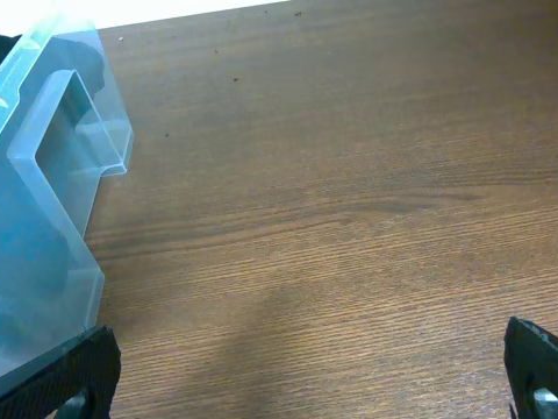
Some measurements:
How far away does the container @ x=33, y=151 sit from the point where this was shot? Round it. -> Close to 19 cm.
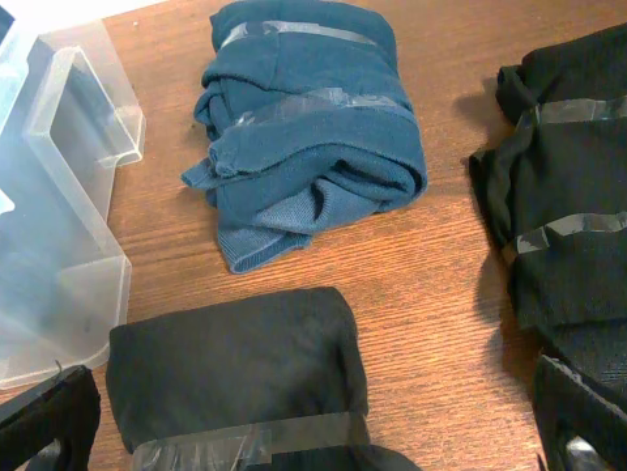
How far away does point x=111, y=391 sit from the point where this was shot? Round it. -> Close to 18 cm.
